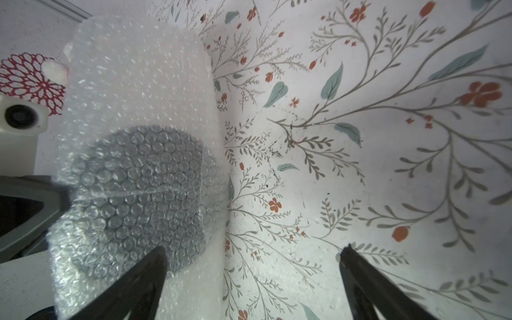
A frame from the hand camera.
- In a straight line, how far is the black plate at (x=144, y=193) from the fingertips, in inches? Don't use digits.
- five inches
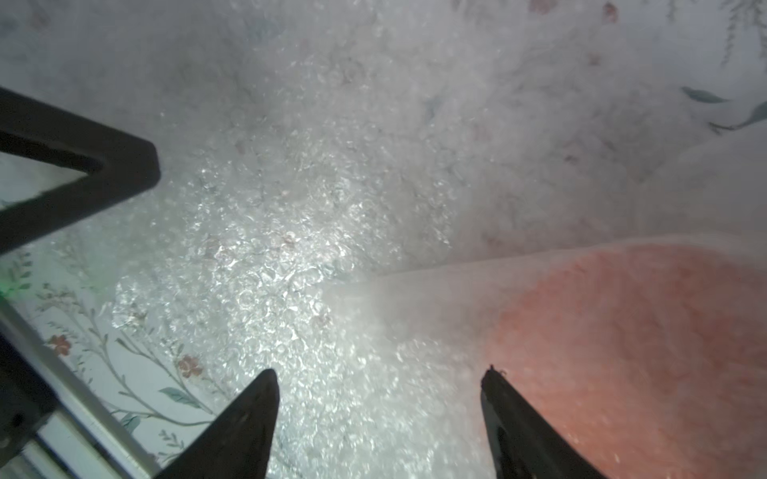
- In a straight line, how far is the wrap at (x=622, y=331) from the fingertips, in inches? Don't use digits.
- seven inches
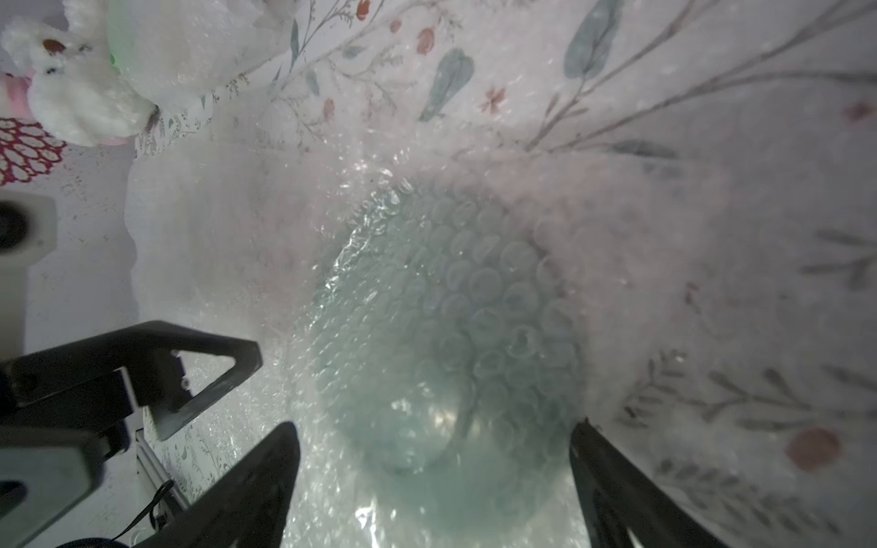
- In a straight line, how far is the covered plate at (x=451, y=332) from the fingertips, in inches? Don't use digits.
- two inches
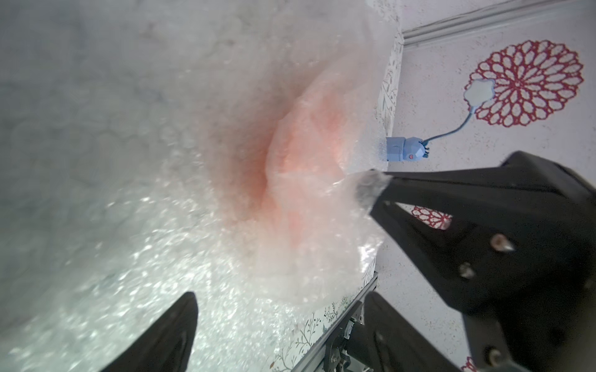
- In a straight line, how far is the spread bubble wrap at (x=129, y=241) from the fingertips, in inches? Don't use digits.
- three inches
